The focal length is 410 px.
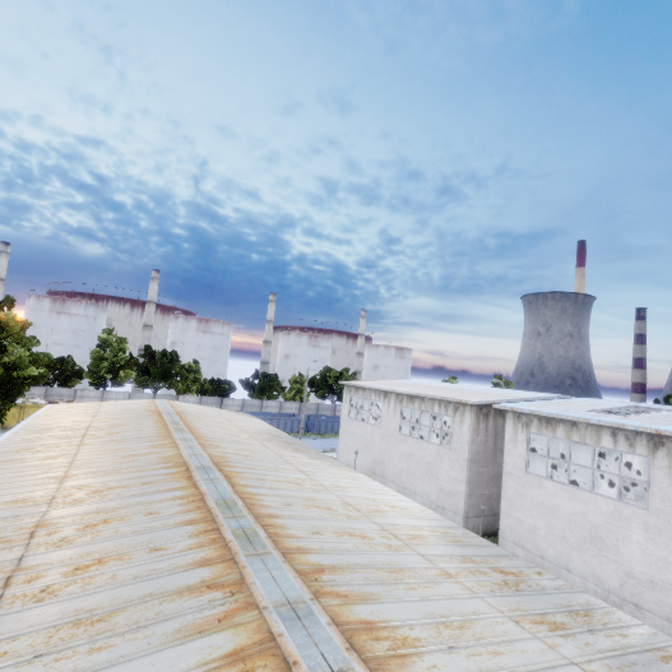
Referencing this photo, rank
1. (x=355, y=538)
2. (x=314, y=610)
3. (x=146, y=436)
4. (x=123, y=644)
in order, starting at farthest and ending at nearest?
(x=146, y=436) → (x=355, y=538) → (x=314, y=610) → (x=123, y=644)

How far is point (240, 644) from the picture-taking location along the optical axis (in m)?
4.95

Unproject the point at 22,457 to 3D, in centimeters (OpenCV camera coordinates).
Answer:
(-1032, 403, 1383)

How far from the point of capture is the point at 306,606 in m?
5.74

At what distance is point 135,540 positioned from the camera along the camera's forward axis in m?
7.72

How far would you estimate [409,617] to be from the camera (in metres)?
5.96

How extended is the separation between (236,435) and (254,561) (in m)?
13.6

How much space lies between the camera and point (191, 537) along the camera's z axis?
7787 millimetres

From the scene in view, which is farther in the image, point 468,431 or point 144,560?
point 468,431

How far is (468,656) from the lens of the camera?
529cm

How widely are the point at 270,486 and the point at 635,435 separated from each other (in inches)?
579

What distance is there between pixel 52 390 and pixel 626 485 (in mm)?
57566

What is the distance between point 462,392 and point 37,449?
960 inches

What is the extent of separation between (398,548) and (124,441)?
11879 millimetres

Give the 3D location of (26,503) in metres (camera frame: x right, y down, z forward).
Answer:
(-7.12, 3.88, 9.68)

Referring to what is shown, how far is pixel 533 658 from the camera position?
5526 millimetres

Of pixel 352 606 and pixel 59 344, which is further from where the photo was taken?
pixel 59 344

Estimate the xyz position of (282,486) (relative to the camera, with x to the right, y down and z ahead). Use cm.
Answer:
(-154, 443, 1202)

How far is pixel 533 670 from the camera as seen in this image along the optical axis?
5.26 meters

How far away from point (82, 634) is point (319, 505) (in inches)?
248

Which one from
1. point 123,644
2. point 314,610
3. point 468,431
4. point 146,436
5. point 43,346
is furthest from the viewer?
point 43,346

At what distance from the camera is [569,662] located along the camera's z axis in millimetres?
5605

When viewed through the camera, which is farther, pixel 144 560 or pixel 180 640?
pixel 144 560
